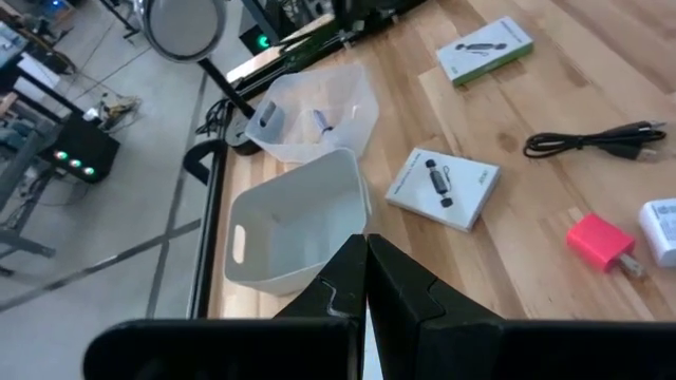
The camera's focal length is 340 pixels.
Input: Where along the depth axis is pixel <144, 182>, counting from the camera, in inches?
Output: 109.3
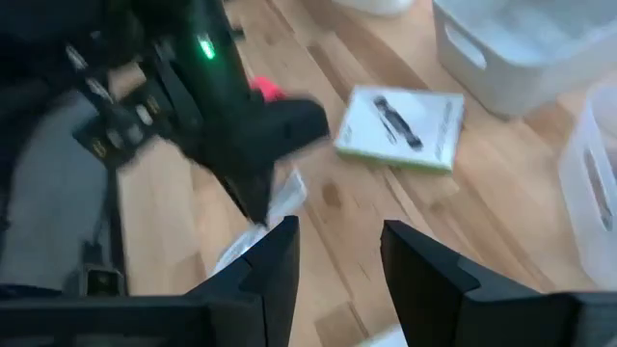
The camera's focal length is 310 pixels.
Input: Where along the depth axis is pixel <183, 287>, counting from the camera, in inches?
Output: 12.7
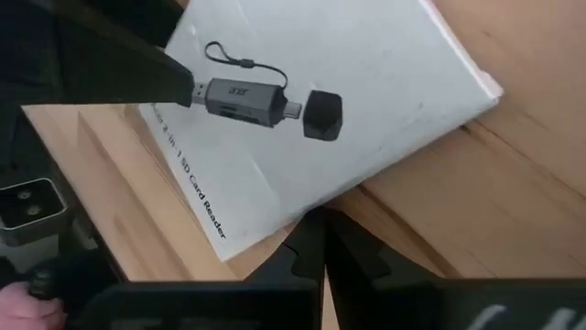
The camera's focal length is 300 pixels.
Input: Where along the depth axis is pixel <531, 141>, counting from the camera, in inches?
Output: 2.7
